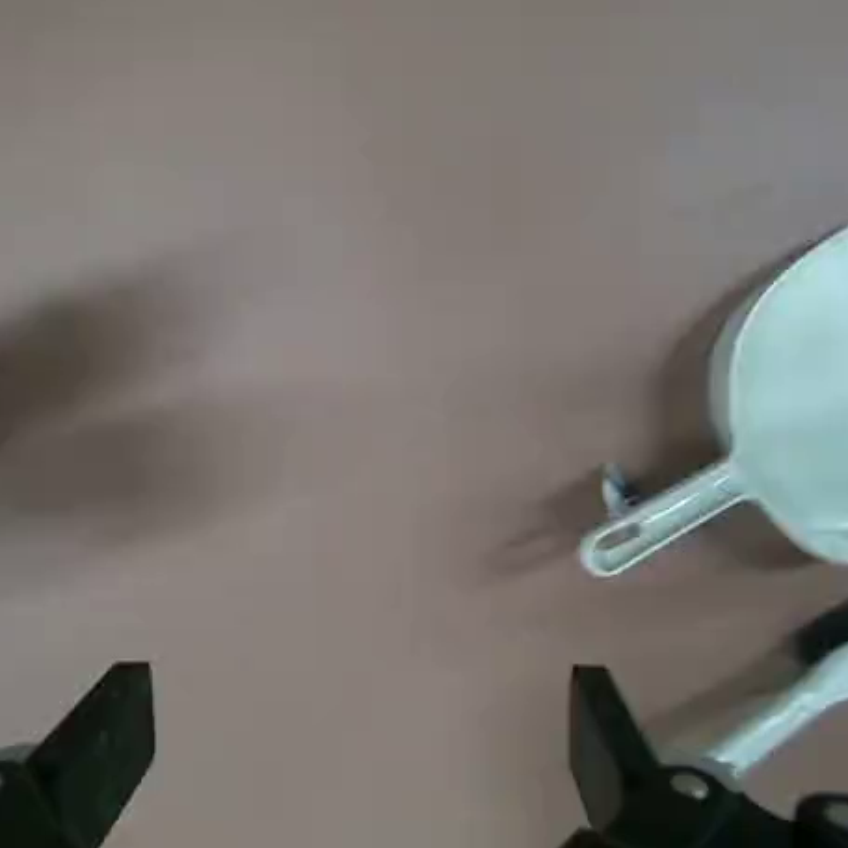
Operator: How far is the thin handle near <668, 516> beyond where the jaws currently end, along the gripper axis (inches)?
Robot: 13.0
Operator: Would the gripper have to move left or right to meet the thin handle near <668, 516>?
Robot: right
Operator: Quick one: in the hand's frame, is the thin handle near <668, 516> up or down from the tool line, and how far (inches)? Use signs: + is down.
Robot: 1.6
